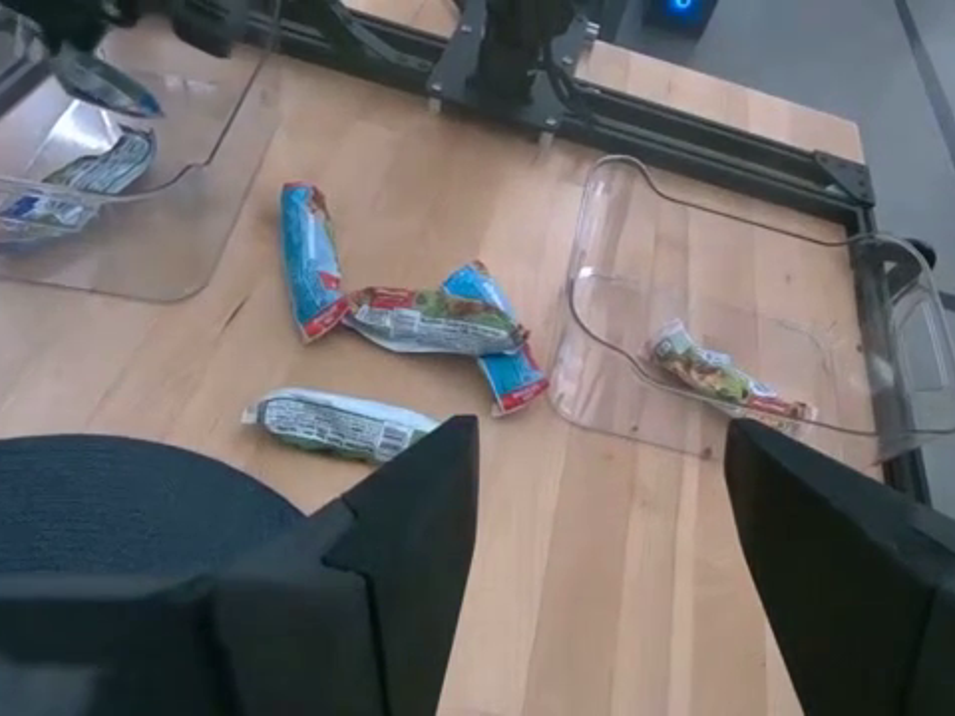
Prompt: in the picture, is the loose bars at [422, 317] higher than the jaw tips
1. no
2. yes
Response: 2

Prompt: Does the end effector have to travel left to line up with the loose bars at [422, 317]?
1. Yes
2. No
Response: 1

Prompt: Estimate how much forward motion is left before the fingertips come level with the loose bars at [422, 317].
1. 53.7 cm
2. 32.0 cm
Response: 2

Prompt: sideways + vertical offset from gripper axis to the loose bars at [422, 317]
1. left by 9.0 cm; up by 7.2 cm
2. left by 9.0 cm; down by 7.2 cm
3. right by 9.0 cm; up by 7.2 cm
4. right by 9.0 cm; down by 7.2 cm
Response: 2

